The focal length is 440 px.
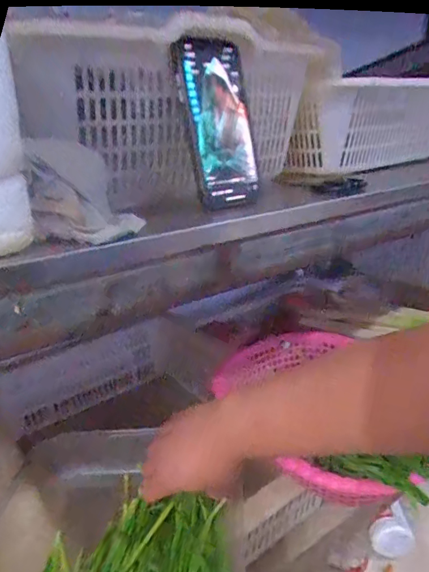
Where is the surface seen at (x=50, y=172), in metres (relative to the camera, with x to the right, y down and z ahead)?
(-0.124, -0.085, 0.333)

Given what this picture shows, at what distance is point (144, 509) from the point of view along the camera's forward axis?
48.9cm

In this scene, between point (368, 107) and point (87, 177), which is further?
point (368, 107)

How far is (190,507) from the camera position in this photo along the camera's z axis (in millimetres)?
471

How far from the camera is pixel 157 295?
1.243 ft

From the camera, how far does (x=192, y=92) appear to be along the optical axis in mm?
414

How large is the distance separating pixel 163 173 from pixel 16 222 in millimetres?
191

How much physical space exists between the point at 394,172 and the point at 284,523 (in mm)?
578

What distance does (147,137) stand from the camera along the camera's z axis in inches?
16.88

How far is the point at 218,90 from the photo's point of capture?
1.426 ft

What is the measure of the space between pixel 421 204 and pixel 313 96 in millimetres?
205

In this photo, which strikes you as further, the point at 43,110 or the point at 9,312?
the point at 43,110

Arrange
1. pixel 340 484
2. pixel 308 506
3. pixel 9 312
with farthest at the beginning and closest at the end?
pixel 308 506, pixel 340 484, pixel 9 312

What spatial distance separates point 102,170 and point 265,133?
0.719ft

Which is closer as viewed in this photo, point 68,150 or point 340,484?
point 68,150

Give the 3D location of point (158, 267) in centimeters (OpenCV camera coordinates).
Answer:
(-4.6, -1.5, 36.5)

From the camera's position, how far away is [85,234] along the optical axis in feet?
1.08

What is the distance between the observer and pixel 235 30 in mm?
445

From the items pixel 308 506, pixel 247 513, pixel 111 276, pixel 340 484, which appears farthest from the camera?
pixel 308 506

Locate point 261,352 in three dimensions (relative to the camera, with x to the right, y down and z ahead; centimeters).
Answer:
(7.5, 10.5, 70.1)

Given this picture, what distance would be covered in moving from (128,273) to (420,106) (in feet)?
1.57

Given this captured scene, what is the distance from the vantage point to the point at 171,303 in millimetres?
388

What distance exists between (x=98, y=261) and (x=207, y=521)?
309mm
